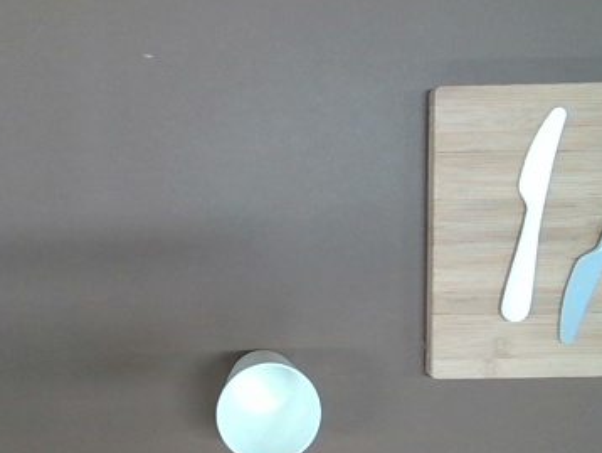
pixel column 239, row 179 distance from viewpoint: 54.1 centimetres.
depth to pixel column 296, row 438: 49.1 centimetres.
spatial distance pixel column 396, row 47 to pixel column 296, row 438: 32.1 centimetres.
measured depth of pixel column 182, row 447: 54.7 centimetres.
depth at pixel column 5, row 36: 51.3 centimetres.
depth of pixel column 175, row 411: 54.5 centimetres.
